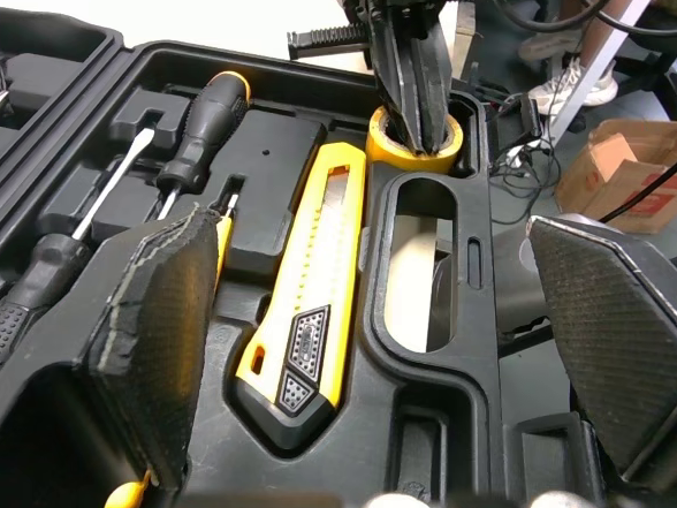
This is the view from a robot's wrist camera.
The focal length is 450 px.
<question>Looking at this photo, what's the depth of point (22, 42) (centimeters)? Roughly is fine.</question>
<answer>26 cm</answer>
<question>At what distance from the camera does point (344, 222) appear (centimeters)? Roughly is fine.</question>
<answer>19 cm</answer>
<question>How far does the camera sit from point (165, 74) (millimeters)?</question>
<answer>252 mm</answer>
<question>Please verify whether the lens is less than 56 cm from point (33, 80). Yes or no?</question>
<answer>yes</answer>
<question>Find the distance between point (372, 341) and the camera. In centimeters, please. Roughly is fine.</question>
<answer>15 cm</answer>
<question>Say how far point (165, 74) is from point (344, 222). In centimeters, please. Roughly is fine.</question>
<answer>14 cm</answer>
